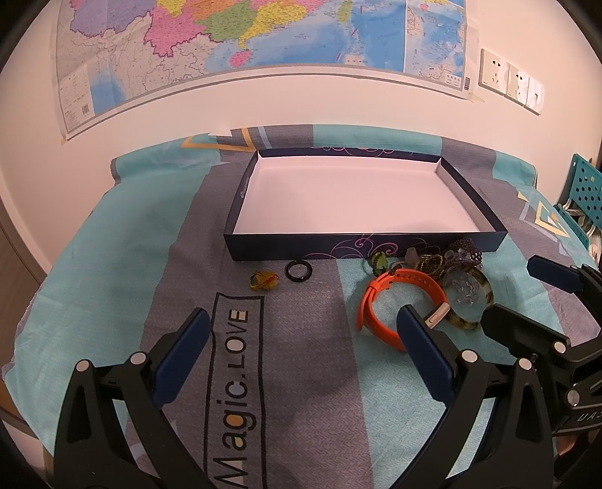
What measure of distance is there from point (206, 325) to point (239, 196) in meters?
0.162

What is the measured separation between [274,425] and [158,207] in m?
0.297

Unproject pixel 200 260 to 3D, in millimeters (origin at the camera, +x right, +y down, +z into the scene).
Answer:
(-97, 16, 206)

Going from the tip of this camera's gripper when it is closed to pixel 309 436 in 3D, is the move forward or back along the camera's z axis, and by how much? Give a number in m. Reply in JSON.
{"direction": "back", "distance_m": 0.027}

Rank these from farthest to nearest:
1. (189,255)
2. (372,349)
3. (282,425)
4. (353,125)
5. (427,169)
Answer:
(353,125) > (427,169) > (189,255) > (372,349) > (282,425)

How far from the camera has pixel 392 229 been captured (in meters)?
0.232

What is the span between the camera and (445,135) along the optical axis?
0.367 metres

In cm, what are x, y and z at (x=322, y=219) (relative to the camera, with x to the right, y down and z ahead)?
(2.1, -2.5, 24.4)

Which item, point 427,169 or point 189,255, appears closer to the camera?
point 189,255

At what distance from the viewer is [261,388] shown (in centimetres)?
12.7

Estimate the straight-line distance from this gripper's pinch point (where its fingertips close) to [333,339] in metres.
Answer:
0.045

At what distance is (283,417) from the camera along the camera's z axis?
0.370 ft

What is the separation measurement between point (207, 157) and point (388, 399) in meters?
0.434

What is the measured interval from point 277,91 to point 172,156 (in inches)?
8.98

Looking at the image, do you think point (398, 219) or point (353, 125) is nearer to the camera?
point (398, 219)

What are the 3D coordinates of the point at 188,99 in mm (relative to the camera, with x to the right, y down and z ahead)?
(-205, -259, 320)

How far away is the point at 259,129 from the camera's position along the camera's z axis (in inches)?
14.21

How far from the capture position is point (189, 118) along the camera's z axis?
0.346 m

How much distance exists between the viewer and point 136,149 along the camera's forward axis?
1.214ft

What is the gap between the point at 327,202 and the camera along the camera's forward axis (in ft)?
0.868

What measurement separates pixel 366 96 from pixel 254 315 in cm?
38.0

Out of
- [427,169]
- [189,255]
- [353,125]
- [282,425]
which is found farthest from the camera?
[353,125]

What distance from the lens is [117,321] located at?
15.3cm

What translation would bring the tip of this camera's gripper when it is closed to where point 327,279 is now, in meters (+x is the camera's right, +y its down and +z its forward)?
(0.021, -0.004, 0.060)

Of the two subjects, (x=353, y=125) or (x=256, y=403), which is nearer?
(x=256, y=403)

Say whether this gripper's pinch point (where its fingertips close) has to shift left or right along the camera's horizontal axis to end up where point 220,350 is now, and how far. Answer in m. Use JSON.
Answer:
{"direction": "left", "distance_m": 0.058}
